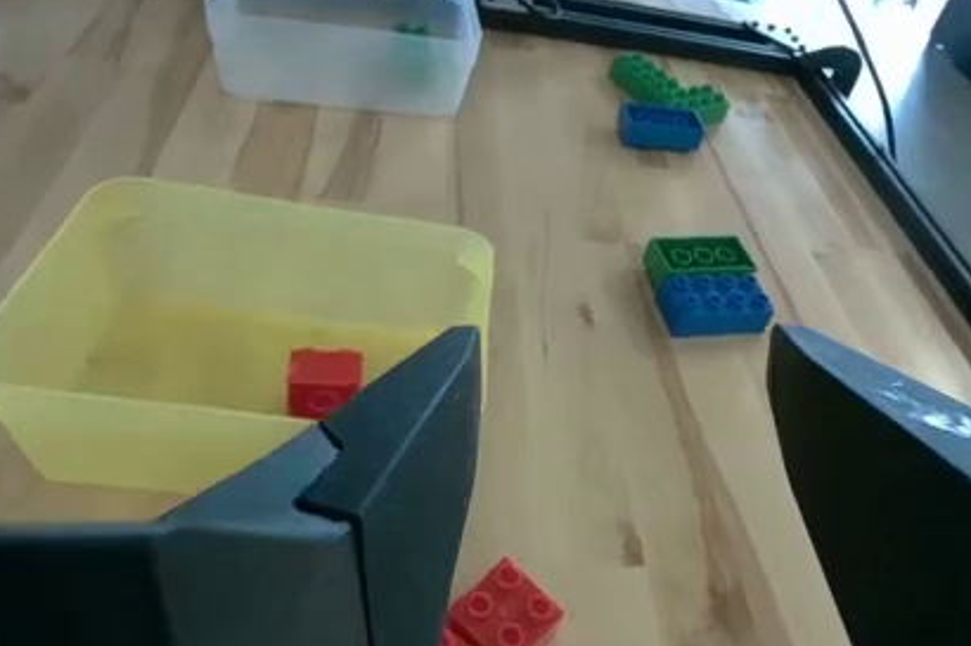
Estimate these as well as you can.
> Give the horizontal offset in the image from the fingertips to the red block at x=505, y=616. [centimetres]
left by 3.5 centimetres
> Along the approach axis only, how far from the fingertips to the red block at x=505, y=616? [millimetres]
125 millimetres
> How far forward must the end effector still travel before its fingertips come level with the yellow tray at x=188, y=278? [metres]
0.256 metres
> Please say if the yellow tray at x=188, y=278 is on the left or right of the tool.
left
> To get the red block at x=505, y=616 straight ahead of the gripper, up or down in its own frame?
down
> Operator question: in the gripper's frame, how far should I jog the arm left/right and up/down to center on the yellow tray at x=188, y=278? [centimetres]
left by 20.1 centimetres, down by 9.8 centimetres
